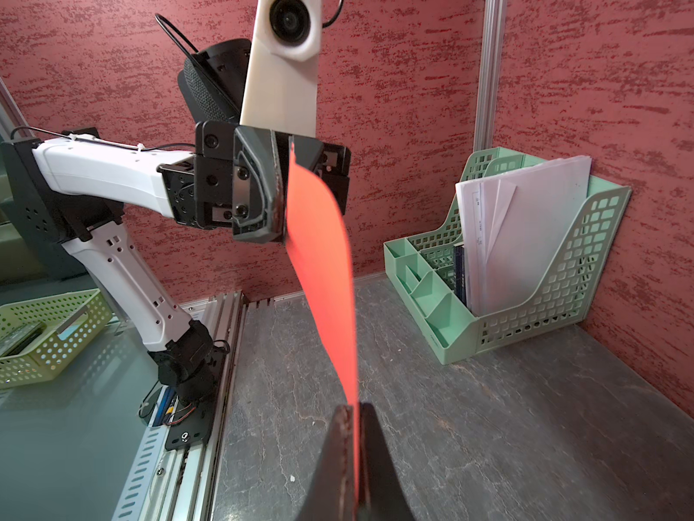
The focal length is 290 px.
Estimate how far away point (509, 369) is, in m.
0.54
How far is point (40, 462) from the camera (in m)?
0.49
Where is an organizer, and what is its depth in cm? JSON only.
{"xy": [463, 335], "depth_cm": 53.2}
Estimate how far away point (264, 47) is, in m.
0.17
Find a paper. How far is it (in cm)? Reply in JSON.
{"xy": [518, 209], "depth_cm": 51.5}
